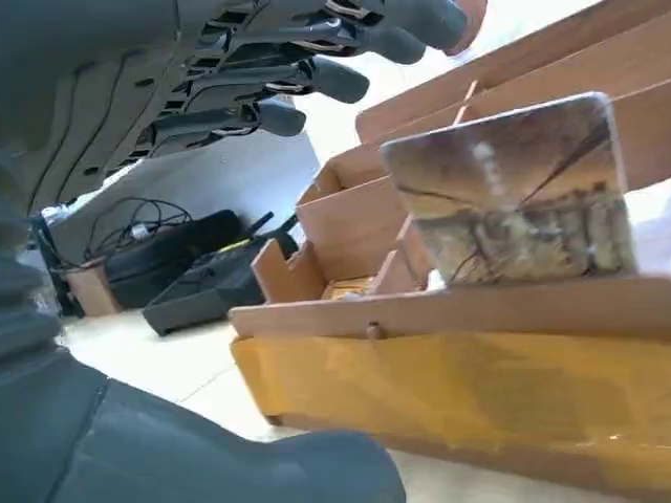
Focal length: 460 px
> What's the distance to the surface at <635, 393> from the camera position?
112 millimeters
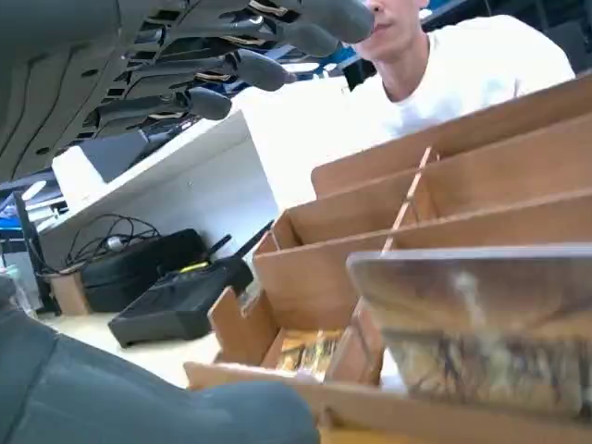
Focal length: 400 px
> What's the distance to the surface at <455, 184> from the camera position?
209 millimeters
